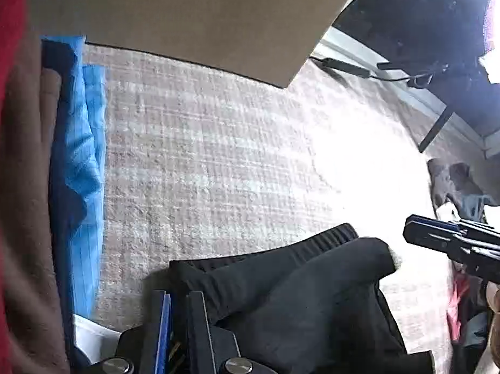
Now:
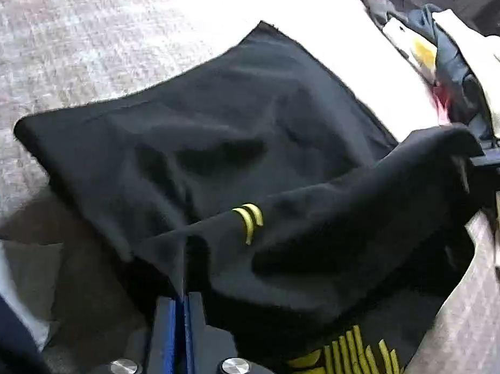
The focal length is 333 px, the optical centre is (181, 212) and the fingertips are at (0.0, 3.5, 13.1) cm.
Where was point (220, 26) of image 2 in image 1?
[308, 186]
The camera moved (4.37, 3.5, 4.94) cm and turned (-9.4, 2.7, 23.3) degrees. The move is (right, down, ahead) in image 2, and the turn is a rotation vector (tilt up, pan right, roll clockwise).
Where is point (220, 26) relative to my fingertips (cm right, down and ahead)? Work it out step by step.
Same point in image 1: (308, 186)
Lens distortion: too large to triangulate
Estimated depth: about 23.2 cm
Right of the camera: about 3.1 cm
Down from the camera: about -14.7 cm
Offset = (right, down, depth) - fingertips = (3.1, -14.7, 23.2) - (0.0, 3.5, 13.1) = (3.1, -18.2, 10.1) cm
If I closed now, would that point be between the fingertips? no
